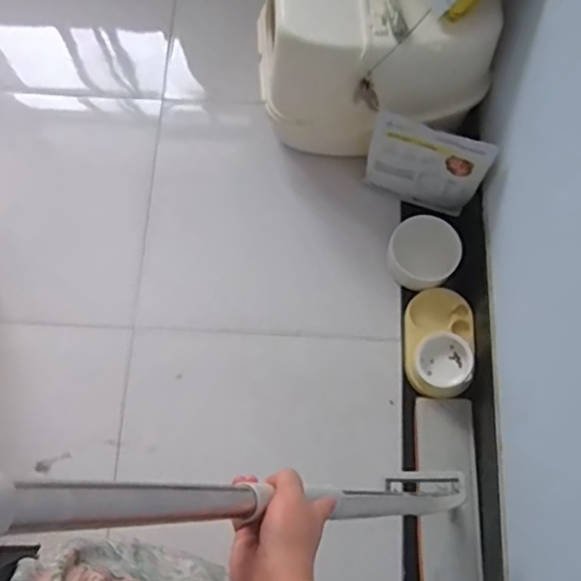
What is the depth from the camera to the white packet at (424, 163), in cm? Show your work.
Edge pixels: (368, 146), (482, 182)
Real span parallel to the image plane ≈ 26.6 cm
Span in the image = sqrt((482 - 368)^2 + (182 - 146)^2) = 120 px
Focal length ≈ 600 px
Distance from the camera = focal length * real span / span in the image = 600 * 26.6 / 120 = 133.0 cm
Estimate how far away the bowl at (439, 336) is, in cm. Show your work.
Edge pixels: (439, 287), (438, 399)
Real span parallel to the image plane ≈ 24.9 cm
Span in the image = sqrt((439 - 438)^2 + (399 - 287)^2) = 112 px
Distance from the camera = focal length * real span / span in the image = 600 * 24.9 / 112 = 133.4 cm
